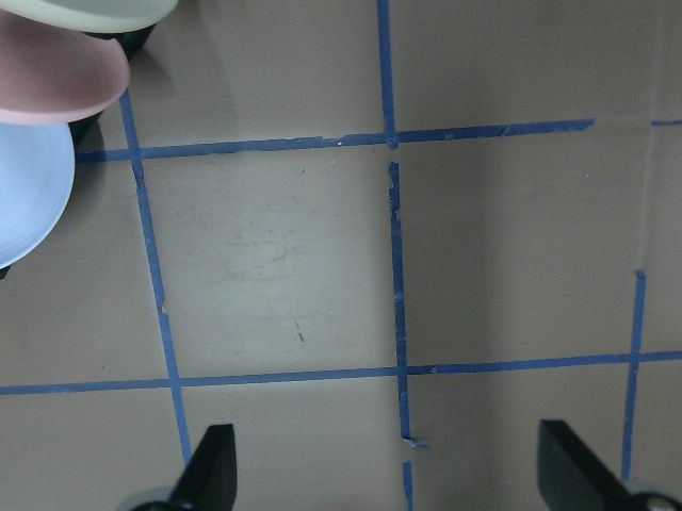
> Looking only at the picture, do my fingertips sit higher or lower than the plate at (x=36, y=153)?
lower
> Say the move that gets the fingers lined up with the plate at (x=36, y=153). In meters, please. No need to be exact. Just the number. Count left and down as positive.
[0.29, -0.12]
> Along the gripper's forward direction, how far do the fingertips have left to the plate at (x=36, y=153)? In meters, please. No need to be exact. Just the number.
0.29
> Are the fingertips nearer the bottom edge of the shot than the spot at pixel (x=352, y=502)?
no
